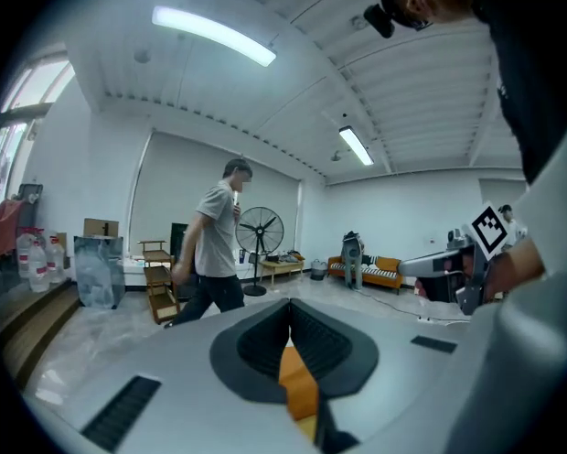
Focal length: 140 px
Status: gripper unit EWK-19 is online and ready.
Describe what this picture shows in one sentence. A wide-angle view from a gripper shows a person walking through a white-walled room, with a large fan and some furniture in the background.
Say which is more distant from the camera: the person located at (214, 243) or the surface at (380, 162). The surface at (380, 162), by depth.
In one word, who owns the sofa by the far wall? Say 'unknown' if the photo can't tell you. Unknown
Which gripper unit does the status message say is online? The gripper unit online is EWK-19.
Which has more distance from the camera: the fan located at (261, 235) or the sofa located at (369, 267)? I'd go with the sofa.
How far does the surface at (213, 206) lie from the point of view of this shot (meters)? Estimated at 0.71 metres.
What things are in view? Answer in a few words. People, fan, sofa, plastic bottles, cardboard box, ceiling lights, gripper
